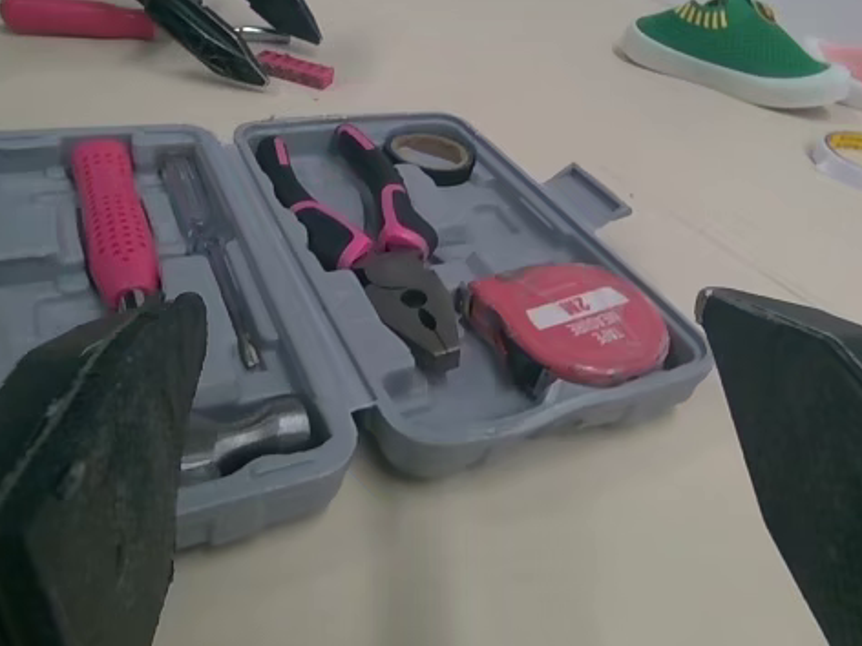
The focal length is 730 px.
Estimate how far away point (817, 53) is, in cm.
59.9
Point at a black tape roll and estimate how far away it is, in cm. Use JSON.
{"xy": [441, 156], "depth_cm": 36.2}
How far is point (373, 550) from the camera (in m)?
0.18
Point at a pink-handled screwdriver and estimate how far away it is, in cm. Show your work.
Position in the image: (117, 232)
Endpoints: (85, 230), (145, 216)
Size in the image = √((145 - 85)² + (230 - 216)²) = 62 px
True size ≈ 2.1 cm
Depth = focal length · true size / size in the image = 730 · 2.1 / 62 = 24.7 cm
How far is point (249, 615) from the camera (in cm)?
16.5
